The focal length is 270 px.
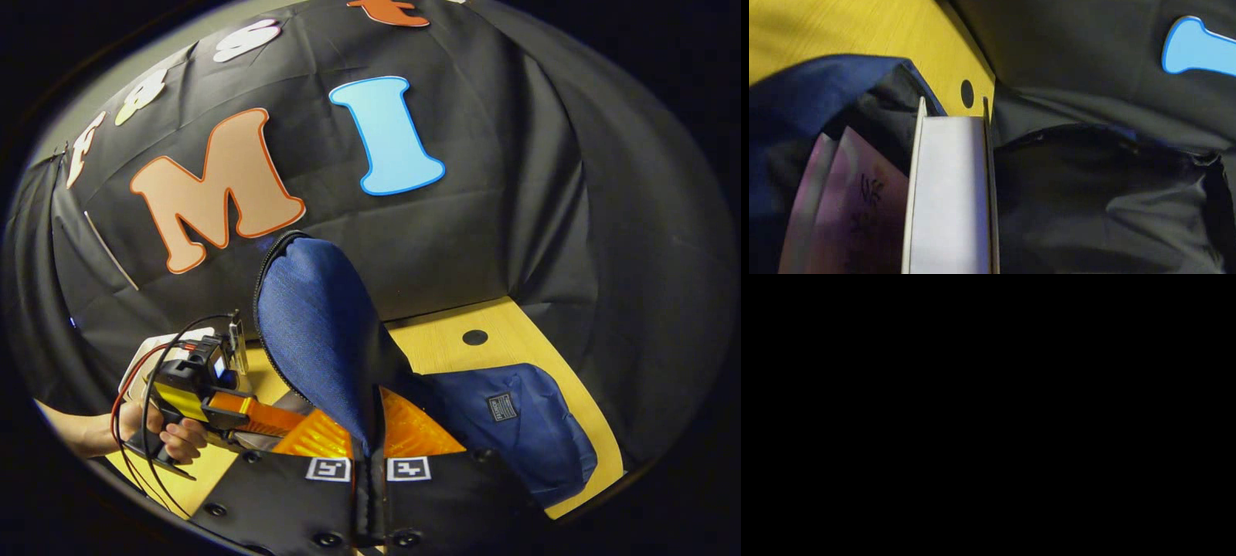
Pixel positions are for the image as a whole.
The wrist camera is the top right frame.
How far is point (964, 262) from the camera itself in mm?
92

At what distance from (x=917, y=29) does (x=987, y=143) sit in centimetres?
24.7

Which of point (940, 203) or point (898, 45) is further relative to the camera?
point (898, 45)

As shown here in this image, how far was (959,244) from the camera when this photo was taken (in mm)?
97

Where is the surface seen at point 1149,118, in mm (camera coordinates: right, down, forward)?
(375, -68, 544)

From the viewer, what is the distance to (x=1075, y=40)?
1.195 feet

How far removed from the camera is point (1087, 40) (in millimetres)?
357

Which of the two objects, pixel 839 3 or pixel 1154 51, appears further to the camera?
pixel 1154 51

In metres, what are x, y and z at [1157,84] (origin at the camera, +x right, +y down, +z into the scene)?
(0.308, -0.125, 0.411)

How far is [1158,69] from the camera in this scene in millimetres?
368

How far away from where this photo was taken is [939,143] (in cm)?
13.0

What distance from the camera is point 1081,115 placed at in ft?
2.001

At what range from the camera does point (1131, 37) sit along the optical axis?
319mm

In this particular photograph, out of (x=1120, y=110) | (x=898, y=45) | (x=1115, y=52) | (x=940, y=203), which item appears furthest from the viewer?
(x=1120, y=110)

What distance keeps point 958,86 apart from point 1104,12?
0.839 feet

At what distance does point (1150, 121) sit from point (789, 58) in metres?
0.675

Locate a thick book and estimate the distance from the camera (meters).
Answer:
(951, 245), 0.097 meters

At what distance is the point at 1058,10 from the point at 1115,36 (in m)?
0.095
